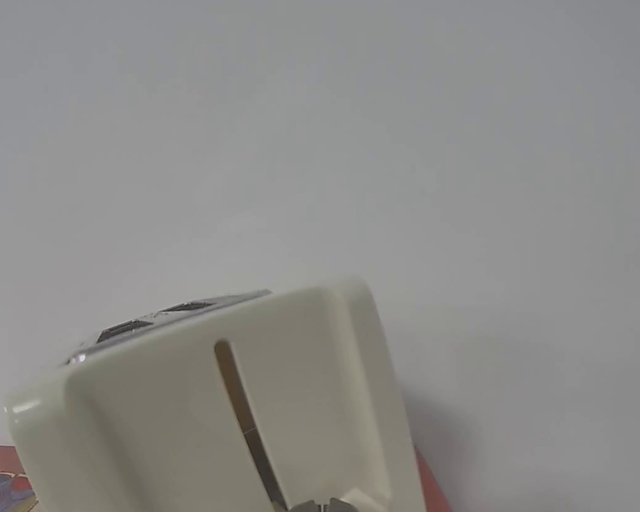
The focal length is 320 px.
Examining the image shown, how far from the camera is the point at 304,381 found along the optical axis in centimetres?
8.6

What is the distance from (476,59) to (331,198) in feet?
0.562

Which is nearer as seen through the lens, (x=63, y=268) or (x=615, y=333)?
(x=615, y=333)

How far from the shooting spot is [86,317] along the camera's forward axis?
328mm

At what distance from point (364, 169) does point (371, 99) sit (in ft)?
0.195

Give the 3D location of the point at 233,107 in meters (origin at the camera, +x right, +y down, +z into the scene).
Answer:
(-0.076, -0.136, 0.285)

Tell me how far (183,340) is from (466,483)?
333 millimetres

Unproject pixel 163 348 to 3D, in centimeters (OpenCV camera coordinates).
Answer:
(-3.8, 2.1, 7.1)

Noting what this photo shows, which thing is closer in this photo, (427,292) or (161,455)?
(161,455)

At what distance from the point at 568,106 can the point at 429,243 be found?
0.173m

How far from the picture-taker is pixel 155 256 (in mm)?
305

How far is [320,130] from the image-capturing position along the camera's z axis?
271 millimetres

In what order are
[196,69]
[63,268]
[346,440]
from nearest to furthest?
[346,440] → [196,69] → [63,268]

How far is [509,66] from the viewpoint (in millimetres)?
238

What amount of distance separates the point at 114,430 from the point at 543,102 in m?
0.336

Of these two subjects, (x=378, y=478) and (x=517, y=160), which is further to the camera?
(x=517, y=160)

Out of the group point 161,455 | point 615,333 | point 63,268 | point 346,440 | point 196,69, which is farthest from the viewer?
point 63,268

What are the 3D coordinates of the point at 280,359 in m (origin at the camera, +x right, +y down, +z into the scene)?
(-0.011, 0.028, 0.084)

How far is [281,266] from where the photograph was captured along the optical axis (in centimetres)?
28.0

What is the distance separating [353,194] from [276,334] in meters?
0.197

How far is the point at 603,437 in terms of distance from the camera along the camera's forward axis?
223 mm

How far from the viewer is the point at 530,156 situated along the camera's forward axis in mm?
237

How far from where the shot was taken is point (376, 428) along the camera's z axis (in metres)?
0.098
